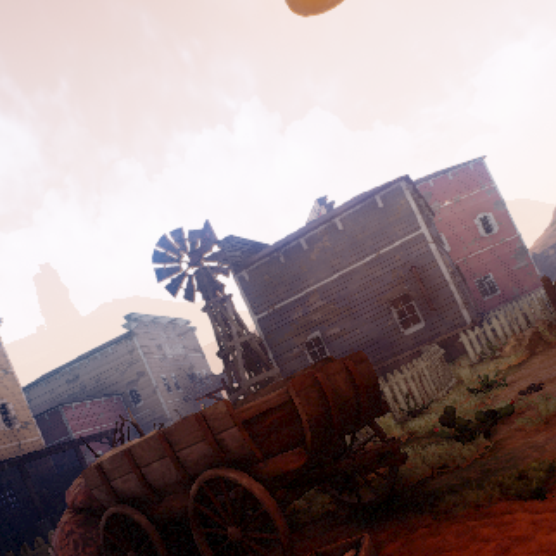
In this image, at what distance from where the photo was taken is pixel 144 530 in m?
5.64

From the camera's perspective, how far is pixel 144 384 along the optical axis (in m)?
44.0

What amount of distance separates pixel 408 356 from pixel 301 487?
17233 mm

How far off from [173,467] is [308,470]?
1.30 metres

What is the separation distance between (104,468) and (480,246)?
37.2m

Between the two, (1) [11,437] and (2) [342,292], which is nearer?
(2) [342,292]

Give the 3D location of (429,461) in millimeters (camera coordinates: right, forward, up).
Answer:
(1684, 5876, -2070)

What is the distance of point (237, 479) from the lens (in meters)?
4.30

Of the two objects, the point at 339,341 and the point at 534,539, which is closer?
the point at 534,539

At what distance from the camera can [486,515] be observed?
3.93 meters

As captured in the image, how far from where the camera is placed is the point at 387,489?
5.47 meters

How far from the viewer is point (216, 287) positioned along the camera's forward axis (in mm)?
19727

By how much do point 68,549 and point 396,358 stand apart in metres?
16.5

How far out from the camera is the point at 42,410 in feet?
121

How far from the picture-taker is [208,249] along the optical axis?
18369 mm

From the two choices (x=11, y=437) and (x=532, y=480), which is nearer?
(x=532, y=480)

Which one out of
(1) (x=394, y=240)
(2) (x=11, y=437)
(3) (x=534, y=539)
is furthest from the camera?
(2) (x=11, y=437)

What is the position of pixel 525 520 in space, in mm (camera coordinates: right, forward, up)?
(1665, 3472, -1637)

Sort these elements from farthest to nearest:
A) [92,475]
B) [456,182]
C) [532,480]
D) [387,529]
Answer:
[456,182] > [92,475] > [387,529] > [532,480]

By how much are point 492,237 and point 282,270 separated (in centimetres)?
2192

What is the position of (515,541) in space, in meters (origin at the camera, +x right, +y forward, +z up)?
(1.53, 3.30, -1.70)

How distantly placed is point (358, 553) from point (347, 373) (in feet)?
5.87

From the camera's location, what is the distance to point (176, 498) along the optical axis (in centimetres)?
519
